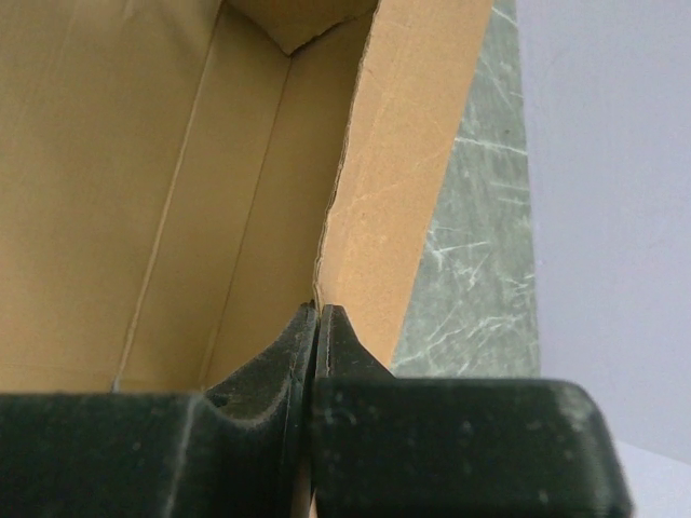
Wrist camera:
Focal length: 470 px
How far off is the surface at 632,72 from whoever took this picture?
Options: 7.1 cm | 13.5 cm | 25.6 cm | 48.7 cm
48.7 cm
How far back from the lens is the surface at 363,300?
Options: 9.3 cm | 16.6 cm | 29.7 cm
16.6 cm
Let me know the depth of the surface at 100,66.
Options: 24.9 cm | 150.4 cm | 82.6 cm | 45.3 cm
24.9 cm
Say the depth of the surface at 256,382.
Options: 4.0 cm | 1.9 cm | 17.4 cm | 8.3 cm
8.3 cm
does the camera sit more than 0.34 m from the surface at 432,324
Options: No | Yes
Yes
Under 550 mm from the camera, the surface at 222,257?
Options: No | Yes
Yes
